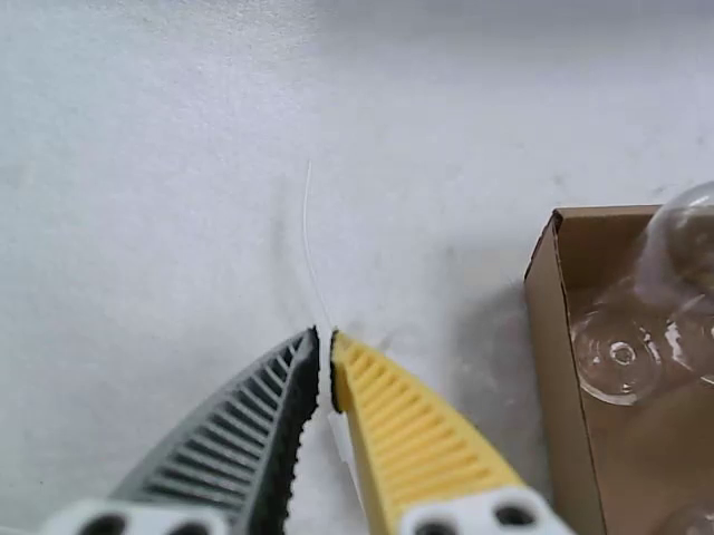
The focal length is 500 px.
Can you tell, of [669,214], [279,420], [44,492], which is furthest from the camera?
[44,492]

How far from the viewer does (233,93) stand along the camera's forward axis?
0.866ft

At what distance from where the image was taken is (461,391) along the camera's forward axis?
0.623 feet

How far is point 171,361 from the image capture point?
0.198 m

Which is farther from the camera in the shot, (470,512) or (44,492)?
(44,492)

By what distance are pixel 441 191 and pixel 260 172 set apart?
86 mm

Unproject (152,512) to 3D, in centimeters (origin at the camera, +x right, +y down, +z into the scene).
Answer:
(-2.9, 3.4, 7.1)

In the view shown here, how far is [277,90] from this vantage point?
0.264 meters

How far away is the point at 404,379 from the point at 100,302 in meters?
0.156

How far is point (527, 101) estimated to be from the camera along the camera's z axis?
256 millimetres

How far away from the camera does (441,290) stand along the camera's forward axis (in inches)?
8.22

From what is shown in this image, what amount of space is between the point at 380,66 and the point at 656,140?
14.2cm

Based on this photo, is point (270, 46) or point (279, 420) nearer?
point (279, 420)

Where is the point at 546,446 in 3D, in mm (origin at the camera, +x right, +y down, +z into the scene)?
(67, 64, 182)

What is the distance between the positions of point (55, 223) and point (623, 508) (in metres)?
0.258

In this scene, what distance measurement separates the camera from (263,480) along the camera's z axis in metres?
0.082

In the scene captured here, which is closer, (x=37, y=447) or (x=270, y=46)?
(x=37, y=447)

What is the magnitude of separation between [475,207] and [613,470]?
11.7 centimetres

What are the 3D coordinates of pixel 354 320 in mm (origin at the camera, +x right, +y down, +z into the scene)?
(-2, 21, 203)

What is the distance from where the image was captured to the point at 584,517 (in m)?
0.150

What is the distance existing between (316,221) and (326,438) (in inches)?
3.69

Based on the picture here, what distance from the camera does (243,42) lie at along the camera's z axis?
0.924ft

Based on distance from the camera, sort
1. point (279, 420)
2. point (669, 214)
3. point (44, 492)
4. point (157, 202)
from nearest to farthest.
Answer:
point (279, 420), point (669, 214), point (44, 492), point (157, 202)
